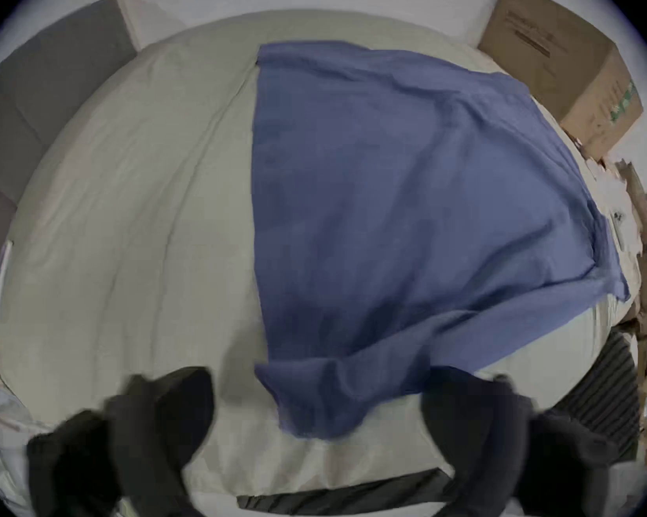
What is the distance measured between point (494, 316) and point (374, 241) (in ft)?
0.30

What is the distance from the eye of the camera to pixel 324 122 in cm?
15.6

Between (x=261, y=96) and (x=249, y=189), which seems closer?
(x=249, y=189)

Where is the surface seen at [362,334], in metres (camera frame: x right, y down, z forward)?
(0.020, 0.038, 0.108)

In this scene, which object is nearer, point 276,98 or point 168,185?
point 168,185

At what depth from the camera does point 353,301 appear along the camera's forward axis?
11.3 centimetres

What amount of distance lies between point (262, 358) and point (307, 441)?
0.05 m

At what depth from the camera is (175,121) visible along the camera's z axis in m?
0.15

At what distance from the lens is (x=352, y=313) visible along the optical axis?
111 mm

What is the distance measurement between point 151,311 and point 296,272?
0.09 metres

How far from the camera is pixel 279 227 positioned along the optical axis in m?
0.12

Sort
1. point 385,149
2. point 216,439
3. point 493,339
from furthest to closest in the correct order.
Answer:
1. point 385,149
2. point 493,339
3. point 216,439

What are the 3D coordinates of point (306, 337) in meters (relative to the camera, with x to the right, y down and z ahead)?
(-0.009, 0.039, 0.106)

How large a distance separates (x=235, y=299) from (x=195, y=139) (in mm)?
136

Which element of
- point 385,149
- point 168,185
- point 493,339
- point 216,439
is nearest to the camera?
point 216,439

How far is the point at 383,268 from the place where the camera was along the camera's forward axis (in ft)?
0.39

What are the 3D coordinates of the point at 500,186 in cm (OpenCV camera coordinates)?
(15.6, -6.5, 15.2)

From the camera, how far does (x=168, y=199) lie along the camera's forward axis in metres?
0.12

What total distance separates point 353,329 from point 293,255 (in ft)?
0.16

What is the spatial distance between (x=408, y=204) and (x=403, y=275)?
0.157ft

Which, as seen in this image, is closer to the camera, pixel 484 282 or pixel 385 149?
pixel 484 282

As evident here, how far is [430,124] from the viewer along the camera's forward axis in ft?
0.56

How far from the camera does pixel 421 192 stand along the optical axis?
139 mm
